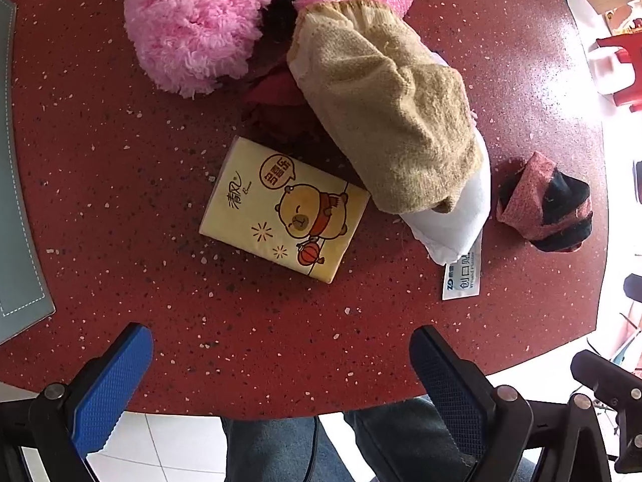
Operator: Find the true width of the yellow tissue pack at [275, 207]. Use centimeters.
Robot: Approximately 5.2 centimeters.
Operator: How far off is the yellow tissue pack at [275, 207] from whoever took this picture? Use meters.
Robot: Roughly 0.154 meters.
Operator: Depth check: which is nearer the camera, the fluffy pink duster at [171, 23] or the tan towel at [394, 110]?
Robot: The tan towel is in front.
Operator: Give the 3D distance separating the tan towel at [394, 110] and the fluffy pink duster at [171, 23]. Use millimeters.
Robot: Roughly 104 millimeters.
